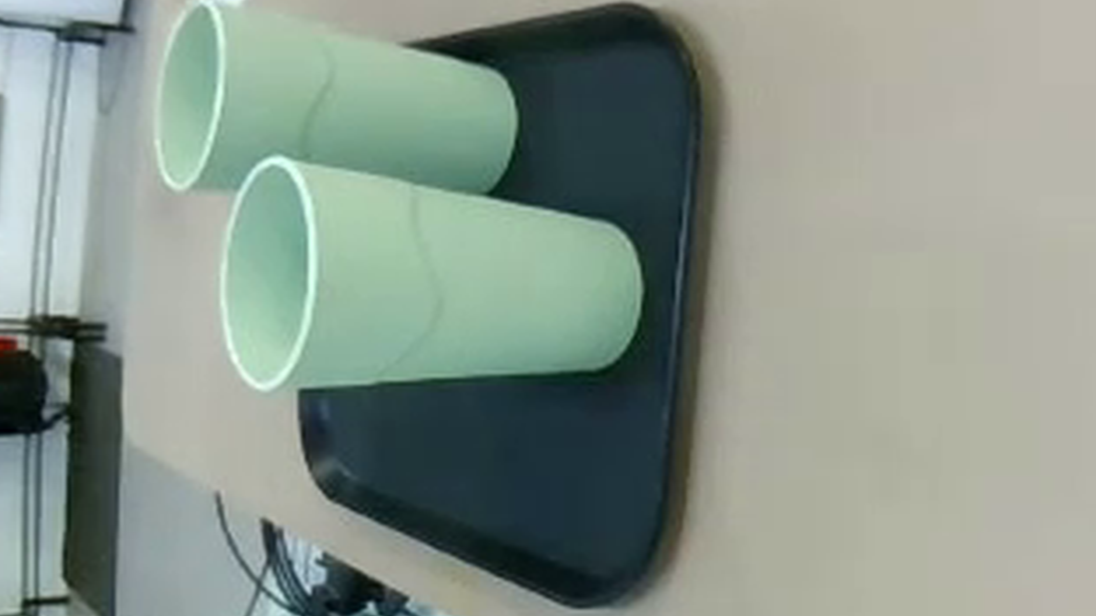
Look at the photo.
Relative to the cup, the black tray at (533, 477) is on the right in the image.
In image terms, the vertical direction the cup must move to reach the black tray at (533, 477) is down.
